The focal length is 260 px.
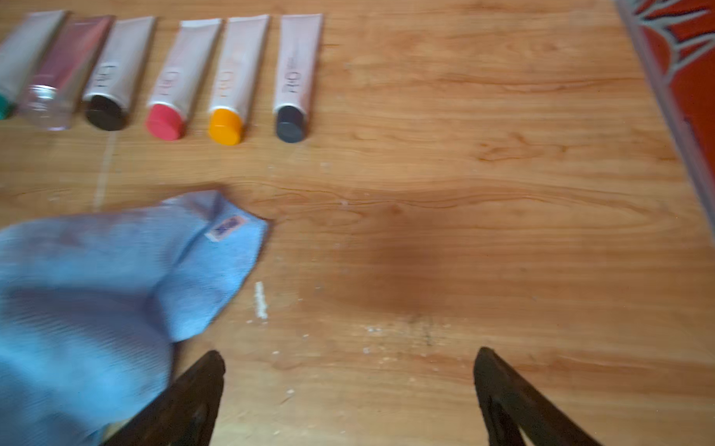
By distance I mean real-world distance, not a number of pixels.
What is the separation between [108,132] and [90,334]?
208 millimetres

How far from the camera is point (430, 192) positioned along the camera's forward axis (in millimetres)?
242

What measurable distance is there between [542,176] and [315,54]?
26.1cm

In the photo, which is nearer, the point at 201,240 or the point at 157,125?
the point at 201,240

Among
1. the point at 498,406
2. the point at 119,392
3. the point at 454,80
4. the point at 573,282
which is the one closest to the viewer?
the point at 498,406

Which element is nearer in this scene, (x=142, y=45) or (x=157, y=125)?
(x=157, y=125)

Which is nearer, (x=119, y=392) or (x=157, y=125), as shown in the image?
(x=119, y=392)

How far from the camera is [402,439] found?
18.6cm

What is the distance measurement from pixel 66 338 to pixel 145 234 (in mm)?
71

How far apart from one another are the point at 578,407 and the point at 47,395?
34.3 centimetres

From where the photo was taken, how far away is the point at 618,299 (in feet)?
0.692

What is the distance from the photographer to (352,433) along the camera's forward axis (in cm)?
18.7

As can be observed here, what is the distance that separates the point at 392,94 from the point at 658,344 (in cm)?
29.1

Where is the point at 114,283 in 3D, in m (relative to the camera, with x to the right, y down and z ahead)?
(-0.180, 0.042, 0.188)

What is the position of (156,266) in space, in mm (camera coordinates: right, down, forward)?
(-157, 32, 199)

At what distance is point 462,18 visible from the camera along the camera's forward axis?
30.9 centimetres

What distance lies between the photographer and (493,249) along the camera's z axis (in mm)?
225

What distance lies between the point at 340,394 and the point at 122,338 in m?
0.155

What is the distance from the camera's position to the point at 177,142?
0.858 feet

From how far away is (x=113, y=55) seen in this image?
0.893 feet

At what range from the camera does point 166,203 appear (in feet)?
0.680

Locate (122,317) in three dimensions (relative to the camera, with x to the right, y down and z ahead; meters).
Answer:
(-0.168, 0.063, 0.183)

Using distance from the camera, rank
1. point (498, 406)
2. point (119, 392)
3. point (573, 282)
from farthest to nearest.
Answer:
point (573, 282) → point (119, 392) → point (498, 406)
